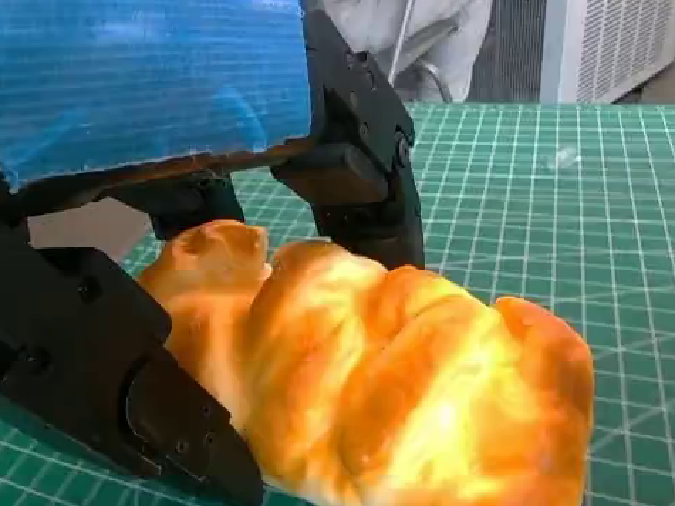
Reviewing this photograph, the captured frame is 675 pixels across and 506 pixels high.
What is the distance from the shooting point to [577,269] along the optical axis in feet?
0.689

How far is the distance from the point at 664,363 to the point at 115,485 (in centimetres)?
16.7

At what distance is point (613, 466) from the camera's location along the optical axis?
14.9cm

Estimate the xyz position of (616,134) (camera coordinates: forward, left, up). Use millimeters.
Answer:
(286, -141, 60)

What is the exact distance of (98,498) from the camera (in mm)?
157

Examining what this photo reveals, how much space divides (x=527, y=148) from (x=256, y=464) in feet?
0.746

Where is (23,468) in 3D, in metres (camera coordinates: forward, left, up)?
(0.167, 0.096, -0.066)

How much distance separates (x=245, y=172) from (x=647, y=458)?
0.725 feet

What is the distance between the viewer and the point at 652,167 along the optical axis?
258mm

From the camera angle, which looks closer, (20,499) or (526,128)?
(20,499)

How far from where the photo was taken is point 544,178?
261mm

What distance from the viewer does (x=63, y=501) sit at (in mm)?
158

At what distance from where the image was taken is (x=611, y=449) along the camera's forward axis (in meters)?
0.153

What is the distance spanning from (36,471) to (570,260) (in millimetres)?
196

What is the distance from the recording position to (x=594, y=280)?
0.204 metres
